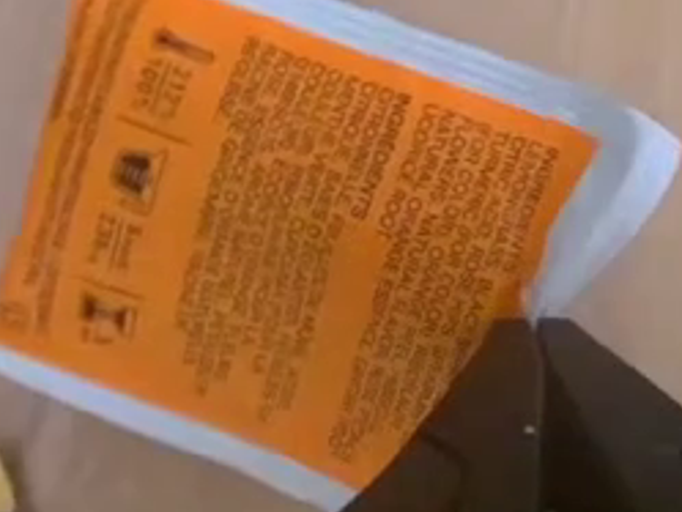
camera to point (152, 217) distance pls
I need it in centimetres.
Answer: 12.2 centimetres
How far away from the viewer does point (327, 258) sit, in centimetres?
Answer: 11.5 centimetres
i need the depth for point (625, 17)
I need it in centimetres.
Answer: 13.6 centimetres
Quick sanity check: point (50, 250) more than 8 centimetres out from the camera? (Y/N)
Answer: Y
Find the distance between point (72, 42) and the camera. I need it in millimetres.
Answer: 119 millimetres
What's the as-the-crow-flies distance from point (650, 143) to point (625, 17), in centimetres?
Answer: 4.3 centimetres
